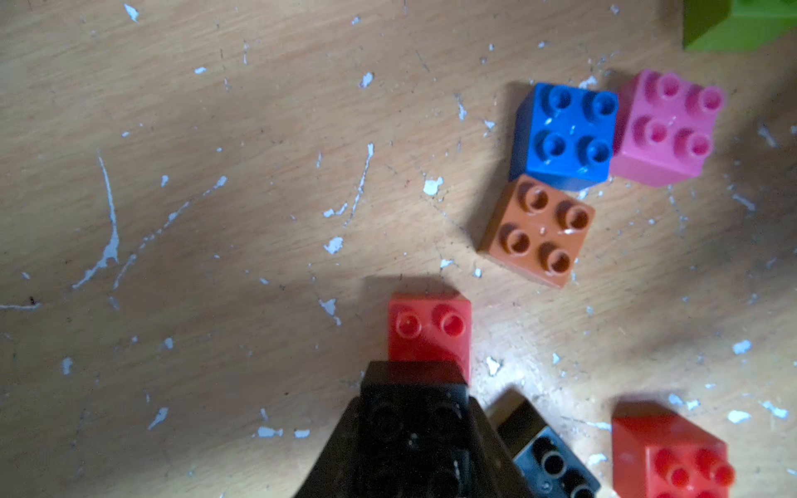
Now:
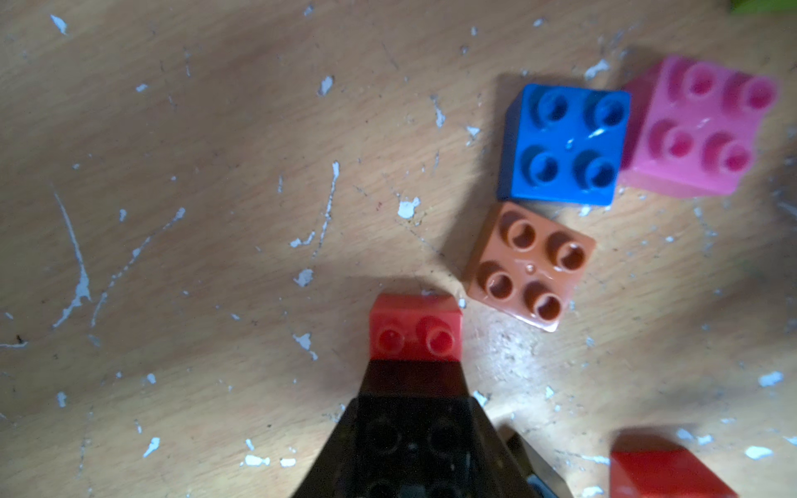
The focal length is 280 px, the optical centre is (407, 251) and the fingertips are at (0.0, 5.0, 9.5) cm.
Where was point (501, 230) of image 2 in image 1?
[518, 196]
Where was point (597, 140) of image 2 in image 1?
[594, 127]
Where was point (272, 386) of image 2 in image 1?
[293, 351]
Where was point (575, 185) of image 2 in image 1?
[578, 162]
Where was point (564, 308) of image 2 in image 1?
[572, 268]
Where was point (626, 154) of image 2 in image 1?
[616, 142]
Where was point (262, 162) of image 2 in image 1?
[304, 140]
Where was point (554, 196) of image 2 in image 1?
[562, 171]
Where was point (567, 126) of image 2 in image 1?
[571, 114]
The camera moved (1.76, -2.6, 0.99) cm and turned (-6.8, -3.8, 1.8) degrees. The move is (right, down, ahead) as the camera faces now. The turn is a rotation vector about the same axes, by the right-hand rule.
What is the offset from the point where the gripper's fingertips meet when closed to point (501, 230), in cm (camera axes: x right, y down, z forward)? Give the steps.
Match in image 1: (518, 196)
Lens distortion: small
With the camera's turn undone = (518, 196) rotated by (6.8, 3.8, -1.8) degrees = (542, 154)
Disparity in y = 154 − 230 = -76 px
Pixels from centre = 154 − 251 = -97 px
Depth = (focal length × move down − pixels from centre × move ahead) / disparity = (280 × (-2.6) − (-97) × 0.99) / (-76) = (-728 − (-96.03)) / (-76) = -631.97 / (-76) = 8.3 cm
Right of the camera = (x − centre x) × depth / focal length = (501 − 407) × 8.3 / 280 = 2.8 cm
Down from the camera = (y − centre y) × depth / focal length = (230 − 251) × 8.3 / 280 = -0.6 cm
From the fingertips = (right, down, depth) − fingertips = (2.8, -0.6, 8.3) − (0.0, 5.0, 9.5) = (2.8, -5.6, -1.2) cm
Between the fingers? no
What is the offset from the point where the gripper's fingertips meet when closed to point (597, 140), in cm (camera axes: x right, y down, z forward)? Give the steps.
Match in image 1: (594, 127)
Lens distortion: small
With the camera's turn undone = (594, 127) rotated by (6.8, 3.8, -1.8) degrees = (631, 70)
Disparity in y = 70 − 140 = -70 px
Pixels from centre = 70 − 251 = -181 px
Depth = (focal length × move down − pixels from centre × move ahead) / disparity = (280 × (-2.6) − (-181) × 0.99) / (-70) = (-728 − (-179.19)) / (-70) = -548.81 / (-70) = 7.8 cm
Right of the camera ≈ 5.3 cm
Down from the camera ≈ -2.9 cm
From the fingertips = (right, down, depth) − fingertips = (5.3, -2.9, 7.8) − (0.0, 5.0, 9.5) = (5.3, -7.9, -1.7) cm
Between the fingers? no
